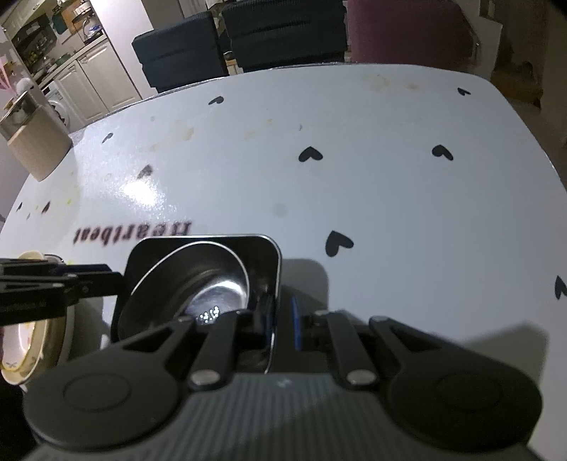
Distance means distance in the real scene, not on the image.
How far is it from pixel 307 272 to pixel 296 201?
67 millimetres

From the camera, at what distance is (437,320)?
0.519ft

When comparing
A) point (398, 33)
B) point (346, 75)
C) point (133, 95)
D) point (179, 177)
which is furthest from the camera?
point (133, 95)

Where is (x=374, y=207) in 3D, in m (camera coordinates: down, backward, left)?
(-0.030, -0.211, -0.074)

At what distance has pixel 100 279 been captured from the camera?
0.489 ft

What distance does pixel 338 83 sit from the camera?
0.32 metres

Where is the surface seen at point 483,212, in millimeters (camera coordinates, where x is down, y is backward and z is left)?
(-27, -188, -178)

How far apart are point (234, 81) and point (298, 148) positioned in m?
0.23

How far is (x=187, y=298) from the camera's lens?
6.70 inches

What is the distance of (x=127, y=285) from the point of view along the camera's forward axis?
159mm

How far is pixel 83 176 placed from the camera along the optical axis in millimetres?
338

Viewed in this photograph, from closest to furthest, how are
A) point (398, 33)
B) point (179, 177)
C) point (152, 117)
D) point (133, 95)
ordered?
point (179, 177) < point (152, 117) < point (398, 33) < point (133, 95)

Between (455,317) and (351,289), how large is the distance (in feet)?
0.27

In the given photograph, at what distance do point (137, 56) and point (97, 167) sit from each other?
0.66 m

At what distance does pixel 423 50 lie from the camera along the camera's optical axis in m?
1.11

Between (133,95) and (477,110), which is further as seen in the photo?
(133,95)

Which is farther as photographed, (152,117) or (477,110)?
(152,117)

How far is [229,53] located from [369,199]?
2.556 feet

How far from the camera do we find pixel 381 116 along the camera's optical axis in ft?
0.88

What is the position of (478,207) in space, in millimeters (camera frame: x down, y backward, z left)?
(-32, -192, -174)

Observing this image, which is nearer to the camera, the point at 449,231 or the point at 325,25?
the point at 449,231

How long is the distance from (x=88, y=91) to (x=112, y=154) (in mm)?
2414

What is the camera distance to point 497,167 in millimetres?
209
